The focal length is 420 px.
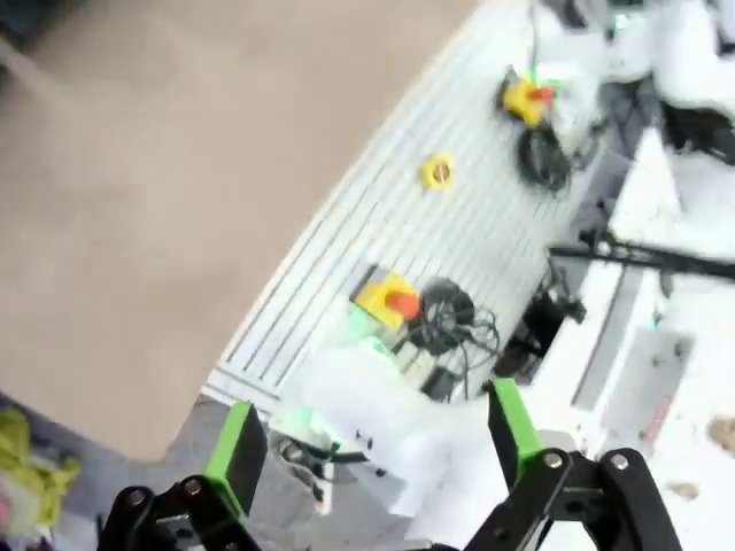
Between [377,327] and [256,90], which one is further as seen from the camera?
[377,327]

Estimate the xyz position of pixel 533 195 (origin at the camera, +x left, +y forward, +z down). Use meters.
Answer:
(-0.366, 0.869, -0.192)

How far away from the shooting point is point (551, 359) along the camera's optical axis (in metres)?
0.842

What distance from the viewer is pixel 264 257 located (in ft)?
1.456

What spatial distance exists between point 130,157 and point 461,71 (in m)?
0.600

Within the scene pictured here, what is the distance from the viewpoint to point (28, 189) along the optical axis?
0.968ft

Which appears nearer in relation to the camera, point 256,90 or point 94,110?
point 94,110

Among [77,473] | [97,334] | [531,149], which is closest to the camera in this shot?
[97,334]

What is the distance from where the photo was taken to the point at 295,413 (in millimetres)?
639

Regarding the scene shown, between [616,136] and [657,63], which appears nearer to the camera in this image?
[657,63]

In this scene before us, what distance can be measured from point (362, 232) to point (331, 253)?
63mm

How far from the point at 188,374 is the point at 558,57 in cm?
87.5

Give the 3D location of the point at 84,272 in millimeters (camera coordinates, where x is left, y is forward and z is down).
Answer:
(279, 343, -9)

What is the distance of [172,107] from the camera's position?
357mm

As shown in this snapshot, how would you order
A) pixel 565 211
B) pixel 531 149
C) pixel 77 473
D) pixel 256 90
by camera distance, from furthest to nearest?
pixel 77 473 > pixel 565 211 > pixel 531 149 > pixel 256 90

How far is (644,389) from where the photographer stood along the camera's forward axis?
0.986 m

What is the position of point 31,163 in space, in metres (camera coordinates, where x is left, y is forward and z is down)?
(0.320, 0.291, -0.112)

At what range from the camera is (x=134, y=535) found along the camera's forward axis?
75 millimetres

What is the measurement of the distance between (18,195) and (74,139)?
0.078 meters

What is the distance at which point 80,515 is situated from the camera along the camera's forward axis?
1129mm

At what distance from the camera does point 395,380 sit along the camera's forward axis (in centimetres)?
57.5

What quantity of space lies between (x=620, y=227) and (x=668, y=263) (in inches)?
17.71

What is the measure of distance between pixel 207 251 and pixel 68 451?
1.262m
